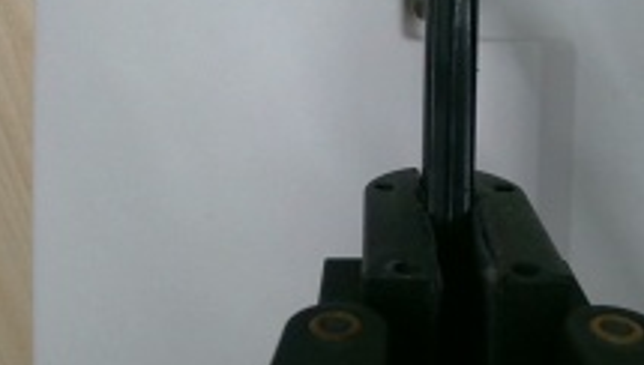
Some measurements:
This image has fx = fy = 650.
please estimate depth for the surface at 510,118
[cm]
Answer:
17 cm, roughly.
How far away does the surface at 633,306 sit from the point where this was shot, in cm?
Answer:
I'd say 17 cm.
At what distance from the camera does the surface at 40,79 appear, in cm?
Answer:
Looks like 19 cm.
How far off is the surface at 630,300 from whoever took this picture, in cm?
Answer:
Roughly 17 cm.
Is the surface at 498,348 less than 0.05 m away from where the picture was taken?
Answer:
No
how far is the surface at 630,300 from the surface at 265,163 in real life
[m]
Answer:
My estimate is 0.10 m.
